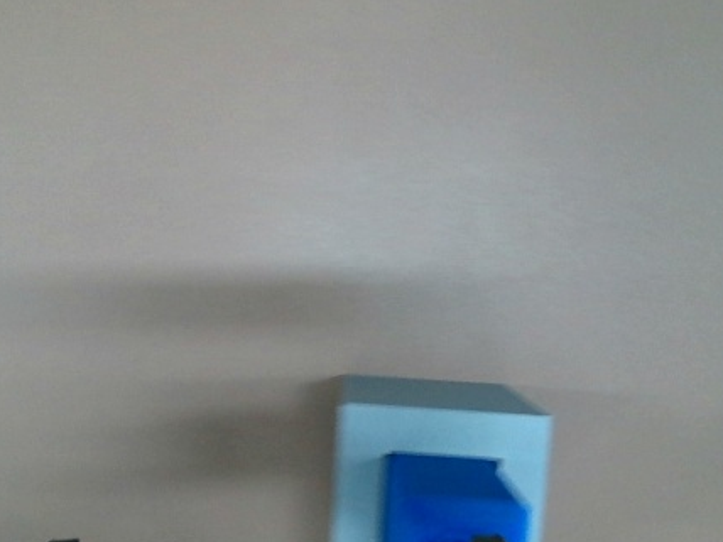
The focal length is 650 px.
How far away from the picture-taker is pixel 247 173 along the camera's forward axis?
14.18 inches

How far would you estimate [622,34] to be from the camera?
0.37 m

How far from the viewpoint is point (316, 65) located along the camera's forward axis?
14.25 inches

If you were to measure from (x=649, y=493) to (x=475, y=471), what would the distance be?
0.535 feet

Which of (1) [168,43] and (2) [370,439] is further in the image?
(1) [168,43]

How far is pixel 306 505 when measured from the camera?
0.36m

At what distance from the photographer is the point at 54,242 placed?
35.5 centimetres

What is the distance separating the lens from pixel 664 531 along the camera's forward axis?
36.9 cm

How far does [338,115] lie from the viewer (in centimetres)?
36.2

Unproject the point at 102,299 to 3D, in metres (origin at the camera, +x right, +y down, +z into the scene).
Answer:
(-0.146, 0.016, 0.356)

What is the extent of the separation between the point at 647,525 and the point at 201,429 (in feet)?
0.85

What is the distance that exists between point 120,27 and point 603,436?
35.2 centimetres

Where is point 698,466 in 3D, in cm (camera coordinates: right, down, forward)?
(19.0, 11.1, 37.0)

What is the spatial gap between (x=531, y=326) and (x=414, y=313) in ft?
0.21

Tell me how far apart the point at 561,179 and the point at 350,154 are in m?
0.12

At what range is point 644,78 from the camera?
0.37 m

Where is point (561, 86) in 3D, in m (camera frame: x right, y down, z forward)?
(0.109, -0.100, 0.368)

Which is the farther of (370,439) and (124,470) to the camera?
(124,470)

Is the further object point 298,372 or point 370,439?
point 298,372

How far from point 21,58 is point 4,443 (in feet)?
0.71

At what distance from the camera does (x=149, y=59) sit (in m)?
0.36
